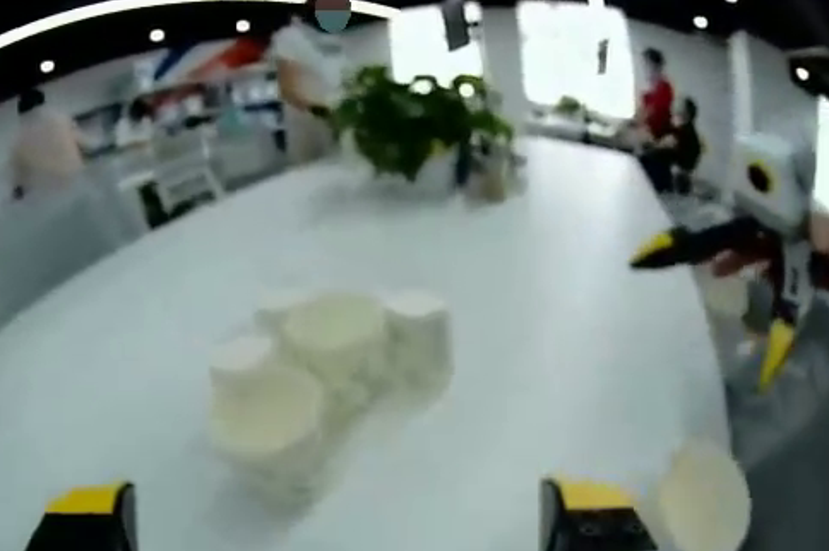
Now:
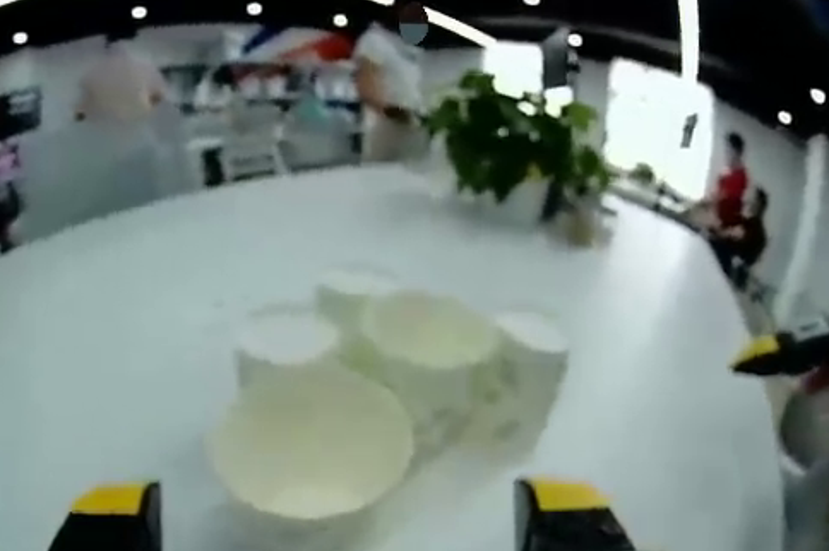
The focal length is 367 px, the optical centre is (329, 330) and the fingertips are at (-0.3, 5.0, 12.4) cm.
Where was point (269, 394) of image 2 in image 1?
[234, 392]
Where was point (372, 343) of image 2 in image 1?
[294, 342]
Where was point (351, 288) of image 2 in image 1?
[281, 303]
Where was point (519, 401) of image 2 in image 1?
[414, 355]
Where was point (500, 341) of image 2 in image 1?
[386, 316]
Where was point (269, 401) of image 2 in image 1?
[235, 396]
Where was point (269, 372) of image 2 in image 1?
[232, 377]
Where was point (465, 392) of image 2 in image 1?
[370, 359]
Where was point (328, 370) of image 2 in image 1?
[266, 369]
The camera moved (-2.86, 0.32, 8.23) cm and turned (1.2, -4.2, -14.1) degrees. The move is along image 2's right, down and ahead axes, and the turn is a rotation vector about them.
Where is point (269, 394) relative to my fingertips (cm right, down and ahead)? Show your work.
Same point in image 1: (234, 392)
Lens distortion: too large to triangulate
Depth by eye ≈ 14.9 cm
Right of the camera = (x − centre x) × depth ÷ focal length = (269 − 329) × 14.9 ÷ 367 = -2.4 cm
Down from the camera = (y − centre y) × depth ÷ focal length = (394 − 330) × 14.9 ÷ 367 = 2.6 cm
From the fingertips = (right, down, depth) − fingertips = (-2.4, 2.6, 14.9) − (-0.3, 5.0, 12.4) = (-2.1, -2.4, 2.5) cm
Would the fingertips close on that exact spot? no
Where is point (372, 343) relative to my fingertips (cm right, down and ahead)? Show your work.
Same point in image 1: (294, 342)
Lens distortion: small
Without the rotation = (294, 342) rotated by (-1.2, 4.2, 14.1) degrees = (318, 344)
Parallax in x = 318 − 372 = -54 px
Pixels from centre = 318 − 329 = -11 px
Depth = (focal length × move right − pixels from centre × move ahead) ÷ parallax = (367 × (-2.86) − (-11) × 8.23) ÷ (-54) = (-1049.62 − (-90.53)) ÷ (-54) = -959.09 ÷ (-54) = 17.8 cm
Right of the camera = (x − centre x) × depth ÷ focal length = (372 − 329) × 17.8 ÷ 367 = 2.1 cm
Down from the camera = (y − centre y) × depth ÷ focal length = (343 − 330) × 17.8 ÷ 367 = 0.6 cm
From the fingertips = (right, down, depth) − fingertips = (2.1, 0.6, 17.8) − (-0.3, 5.0, 12.4) = (2.4, -4.4, 5.4) cm
Would the fingertips close on that exact spot? no
